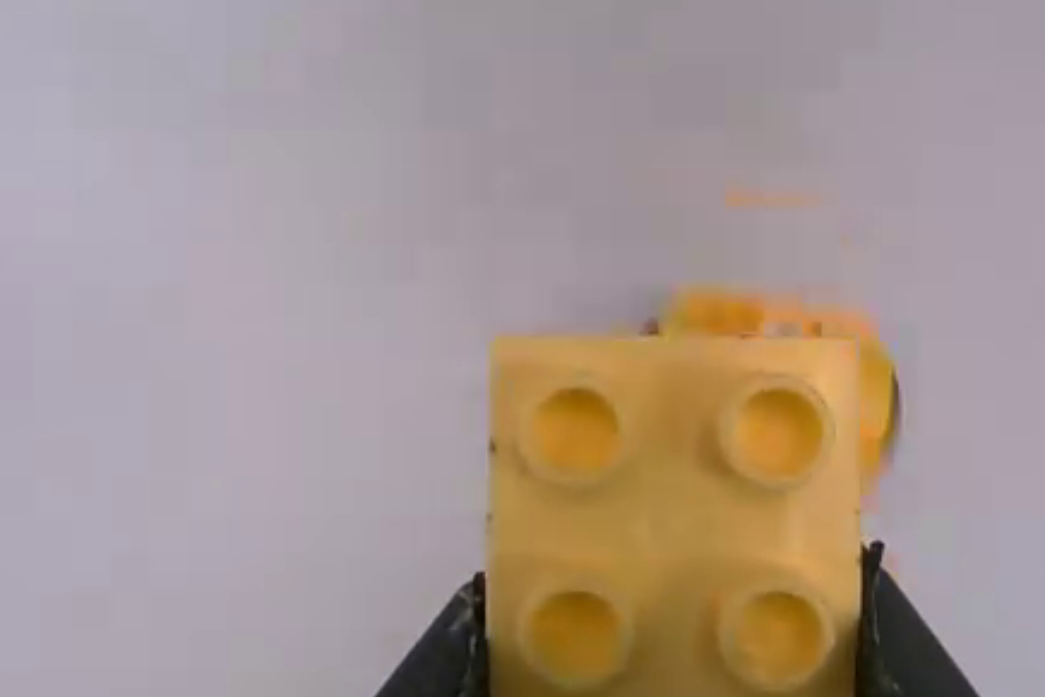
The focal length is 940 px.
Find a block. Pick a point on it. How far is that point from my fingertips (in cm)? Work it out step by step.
Where the fingertips would meet: pixel (635, 633), depth ≈ 9.5 cm
Block: pixel (676, 517), depth ≈ 8.4 cm
Forward = object depth − fingertip depth = 8.4 − 9.5 = -1.1 cm
Right of the fingertips ≈ 0.4 cm
Down from the fingertips ≈ -1.4 cm
Distance = √(forward² + right² + down²) = √((-1.1)² + 0.4² + (-1.4)²) = 1.8 cm
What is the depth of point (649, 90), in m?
0.26
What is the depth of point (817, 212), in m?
0.26
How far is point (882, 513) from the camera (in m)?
0.24
